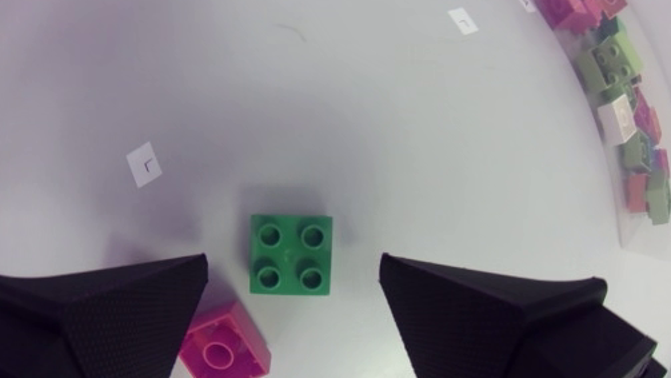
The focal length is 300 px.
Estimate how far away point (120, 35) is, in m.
0.14
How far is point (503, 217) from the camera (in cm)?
13.7
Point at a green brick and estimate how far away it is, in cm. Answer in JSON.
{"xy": [291, 253], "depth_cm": 11.5}
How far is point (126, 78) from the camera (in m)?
0.14
